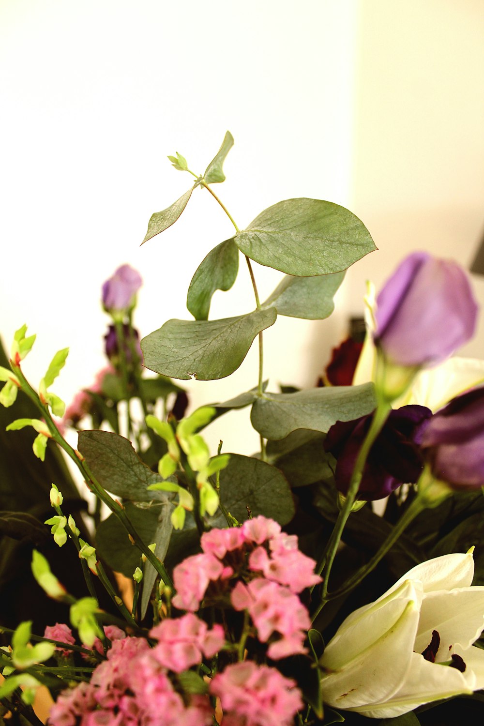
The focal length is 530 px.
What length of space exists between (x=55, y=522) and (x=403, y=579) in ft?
0.53

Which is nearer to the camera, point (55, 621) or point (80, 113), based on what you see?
point (55, 621)

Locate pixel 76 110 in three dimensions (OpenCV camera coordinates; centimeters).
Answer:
(-17, -25, 53)

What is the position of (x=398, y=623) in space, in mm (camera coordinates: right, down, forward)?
(66, 110, 225)

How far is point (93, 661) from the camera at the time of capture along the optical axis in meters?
0.24

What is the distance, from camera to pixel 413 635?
223 mm

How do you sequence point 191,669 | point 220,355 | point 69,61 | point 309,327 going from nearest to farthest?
1. point 191,669
2. point 220,355
3. point 69,61
4. point 309,327

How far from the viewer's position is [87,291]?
61 centimetres

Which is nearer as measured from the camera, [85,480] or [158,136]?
[85,480]

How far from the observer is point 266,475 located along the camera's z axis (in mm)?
290

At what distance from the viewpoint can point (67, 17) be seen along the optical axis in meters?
0.50

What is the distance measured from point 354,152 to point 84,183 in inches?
16.4

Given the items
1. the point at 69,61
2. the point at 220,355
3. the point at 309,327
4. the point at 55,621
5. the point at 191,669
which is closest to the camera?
the point at 191,669

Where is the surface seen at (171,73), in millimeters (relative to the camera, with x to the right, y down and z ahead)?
(-74, -302, 555)

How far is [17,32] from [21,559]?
46 centimetres

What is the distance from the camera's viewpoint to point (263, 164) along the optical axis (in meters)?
0.64

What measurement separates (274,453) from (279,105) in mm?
475

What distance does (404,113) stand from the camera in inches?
28.1

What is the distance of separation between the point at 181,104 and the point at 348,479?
1.56 feet

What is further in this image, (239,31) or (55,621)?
(239,31)

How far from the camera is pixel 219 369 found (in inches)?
11.2

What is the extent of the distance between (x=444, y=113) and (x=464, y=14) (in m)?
0.11

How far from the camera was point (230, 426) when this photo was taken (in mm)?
620
